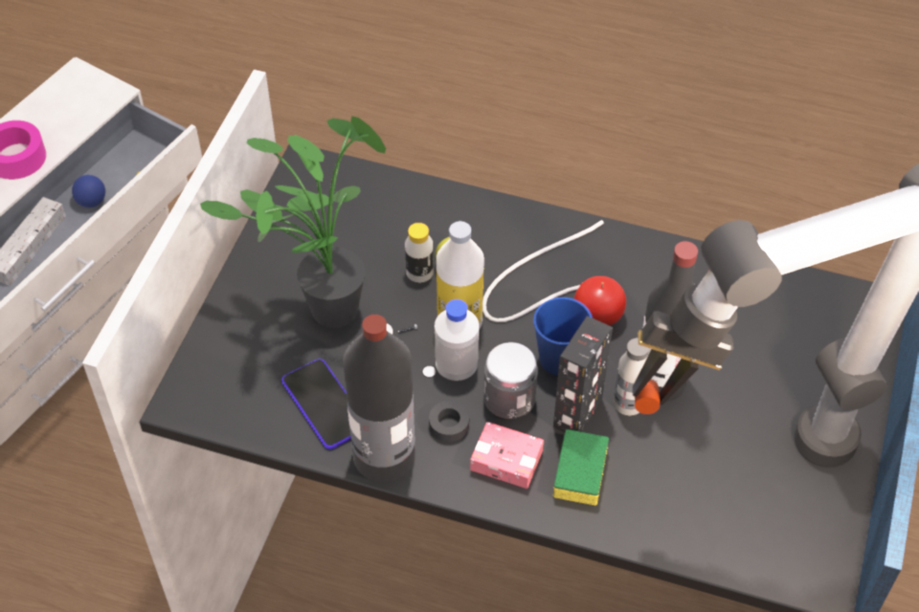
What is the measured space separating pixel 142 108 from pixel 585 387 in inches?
55.90

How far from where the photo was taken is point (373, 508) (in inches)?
120.21

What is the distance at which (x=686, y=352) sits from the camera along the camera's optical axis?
5.712ft

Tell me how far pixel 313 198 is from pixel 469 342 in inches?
11.89

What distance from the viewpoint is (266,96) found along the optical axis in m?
2.359

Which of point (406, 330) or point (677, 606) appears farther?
point (677, 606)

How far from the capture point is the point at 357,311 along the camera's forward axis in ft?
7.211

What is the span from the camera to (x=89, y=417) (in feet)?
10.462

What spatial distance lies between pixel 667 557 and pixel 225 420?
0.654 m

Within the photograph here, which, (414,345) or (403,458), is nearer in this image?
(403,458)

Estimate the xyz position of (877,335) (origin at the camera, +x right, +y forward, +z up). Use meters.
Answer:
(0.525, 1.830, -0.037)

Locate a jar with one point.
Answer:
[510, 381]

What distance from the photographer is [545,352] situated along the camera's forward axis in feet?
6.880

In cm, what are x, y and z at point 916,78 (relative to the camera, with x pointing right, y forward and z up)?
(120.4, 383.4, 59.9)

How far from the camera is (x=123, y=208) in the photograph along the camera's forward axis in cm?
286.3

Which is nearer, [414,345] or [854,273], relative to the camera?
[414,345]

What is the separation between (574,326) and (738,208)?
153.7 cm

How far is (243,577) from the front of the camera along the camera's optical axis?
291.8 cm
